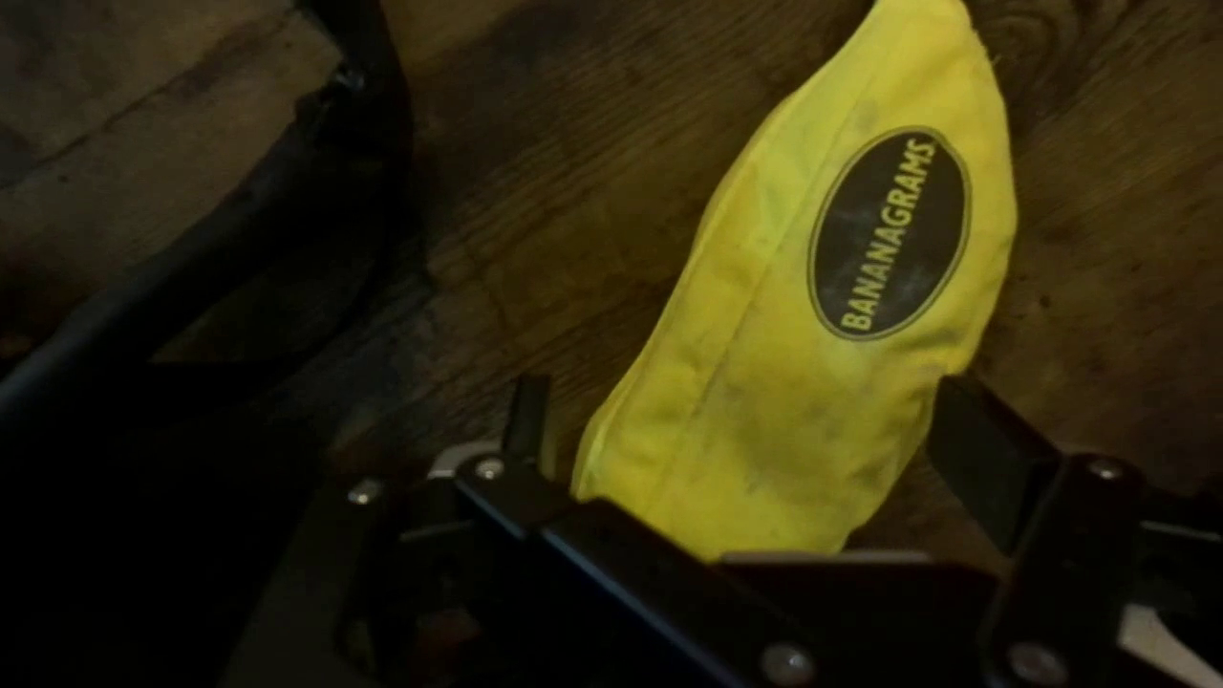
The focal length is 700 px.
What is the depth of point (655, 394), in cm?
18.8
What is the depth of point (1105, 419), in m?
0.245
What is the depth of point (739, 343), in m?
0.178
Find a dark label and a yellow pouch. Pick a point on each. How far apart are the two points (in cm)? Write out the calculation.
Dark label: pixel (890, 223), depth ≈ 16.9 cm
Yellow pouch: pixel (758, 428), depth ≈ 17.9 cm
Difference in the image plane ≈ 5.9 cm
Depth difference = 17.9 − 16.9 = 1.0 cm
Distance = √(difference in the image plane² + depth difference²) = √(5.9² + 1.0²) = 6.0 cm
